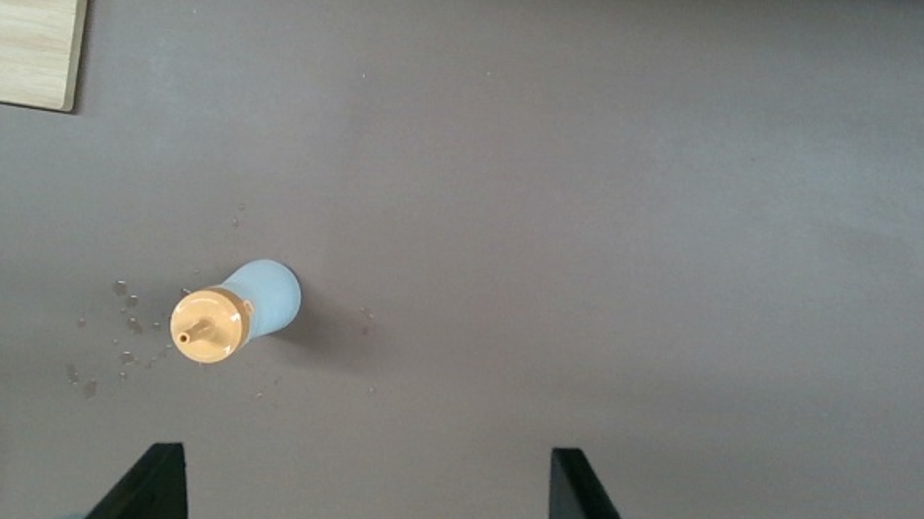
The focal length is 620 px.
**Question:** hmm, the bottle... left of my hand or right?
**Answer:** Left

**Question:** Would the bottle remain out ahead of the end effector after it moves 7 in forward?
**Answer:** Yes

